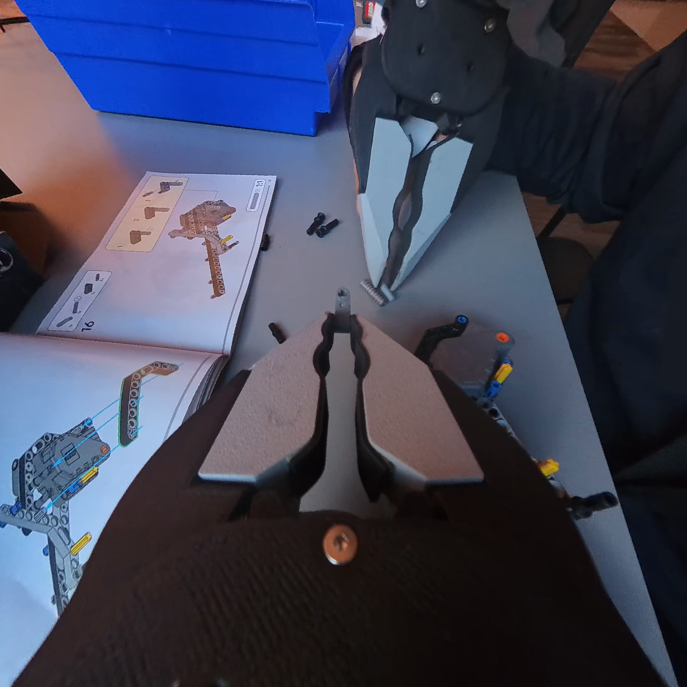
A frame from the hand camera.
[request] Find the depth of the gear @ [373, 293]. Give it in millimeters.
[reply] Roughly 213 mm
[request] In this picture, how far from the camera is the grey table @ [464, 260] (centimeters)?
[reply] Roughly 24.0 cm
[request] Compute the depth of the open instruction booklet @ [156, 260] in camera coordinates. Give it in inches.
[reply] Roughly 8.8 in
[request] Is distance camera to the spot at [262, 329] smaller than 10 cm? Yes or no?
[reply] No
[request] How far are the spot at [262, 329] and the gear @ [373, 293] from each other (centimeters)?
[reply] Roughly 8.4 cm
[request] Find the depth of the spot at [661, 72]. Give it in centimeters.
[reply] Roughly 23.5 cm
